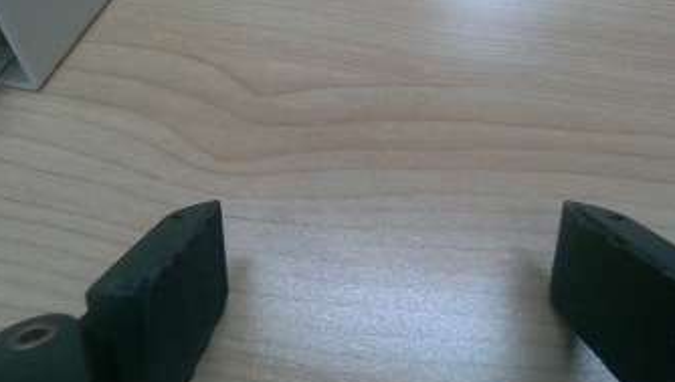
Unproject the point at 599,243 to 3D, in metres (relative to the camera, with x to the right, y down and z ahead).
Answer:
(0.046, 0.009, 0.075)

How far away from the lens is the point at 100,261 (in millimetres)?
112

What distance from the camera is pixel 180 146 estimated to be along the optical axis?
128 millimetres

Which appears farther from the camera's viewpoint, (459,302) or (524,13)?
(524,13)

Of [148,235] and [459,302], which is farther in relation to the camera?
[459,302]

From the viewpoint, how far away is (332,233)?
11.4cm

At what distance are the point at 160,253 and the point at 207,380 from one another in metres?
0.042

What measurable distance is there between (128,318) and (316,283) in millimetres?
52

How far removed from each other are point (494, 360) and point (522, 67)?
0.092 meters

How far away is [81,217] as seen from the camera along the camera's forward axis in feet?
0.386

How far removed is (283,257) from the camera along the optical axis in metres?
0.111

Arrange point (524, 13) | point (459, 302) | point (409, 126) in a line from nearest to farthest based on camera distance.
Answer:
1. point (459, 302)
2. point (409, 126)
3. point (524, 13)

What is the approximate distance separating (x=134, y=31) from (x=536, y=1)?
0.141m

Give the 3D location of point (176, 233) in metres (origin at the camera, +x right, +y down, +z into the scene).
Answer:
(-0.028, 0.007, 0.077)

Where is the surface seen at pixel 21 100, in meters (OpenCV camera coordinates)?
(-0.097, -0.028, 0.138)

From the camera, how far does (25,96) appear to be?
139mm

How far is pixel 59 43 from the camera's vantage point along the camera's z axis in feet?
0.468

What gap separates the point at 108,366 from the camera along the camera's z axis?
0.204 feet

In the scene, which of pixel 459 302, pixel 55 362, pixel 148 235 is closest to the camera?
pixel 55 362

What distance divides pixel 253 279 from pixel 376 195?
39 millimetres

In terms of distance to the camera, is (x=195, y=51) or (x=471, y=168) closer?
(x=471, y=168)

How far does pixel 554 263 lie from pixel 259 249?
6.9 cm

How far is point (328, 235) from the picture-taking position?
114 millimetres
